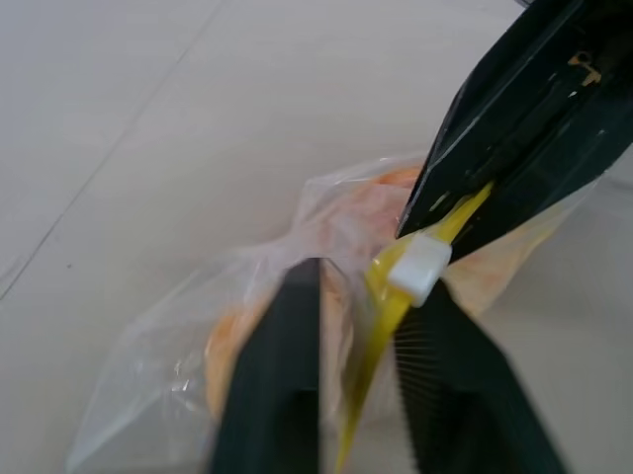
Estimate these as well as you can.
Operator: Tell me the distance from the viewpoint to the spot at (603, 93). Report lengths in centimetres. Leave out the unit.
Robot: 7.8
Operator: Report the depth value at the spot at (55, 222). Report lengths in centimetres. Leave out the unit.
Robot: 19.9
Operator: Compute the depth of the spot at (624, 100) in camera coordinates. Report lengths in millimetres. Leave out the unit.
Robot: 77
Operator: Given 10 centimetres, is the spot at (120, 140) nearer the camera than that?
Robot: No.
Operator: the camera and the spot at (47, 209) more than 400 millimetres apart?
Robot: No.
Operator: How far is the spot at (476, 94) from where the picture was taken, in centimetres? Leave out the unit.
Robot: 8.1
